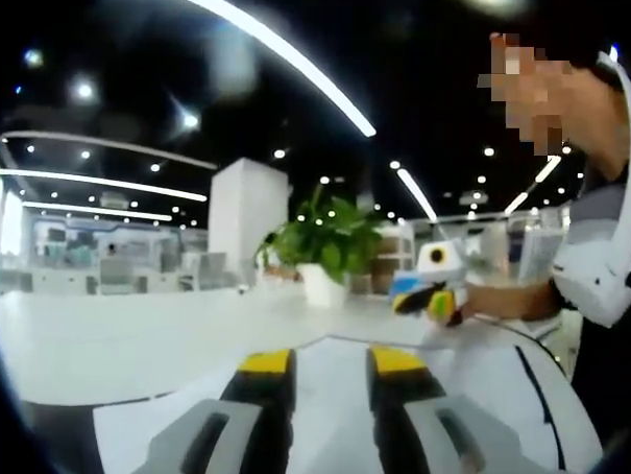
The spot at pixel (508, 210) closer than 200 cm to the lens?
Nope.
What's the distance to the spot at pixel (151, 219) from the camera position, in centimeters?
Roughly 426.9 cm.
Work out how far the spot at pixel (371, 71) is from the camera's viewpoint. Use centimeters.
Roughly 182.9 cm.
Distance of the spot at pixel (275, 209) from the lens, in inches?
Roughly 149.2 in.
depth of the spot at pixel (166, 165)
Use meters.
Roughly 3.339 m.
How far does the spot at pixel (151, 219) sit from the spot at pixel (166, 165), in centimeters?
Roughly 171.9 cm.
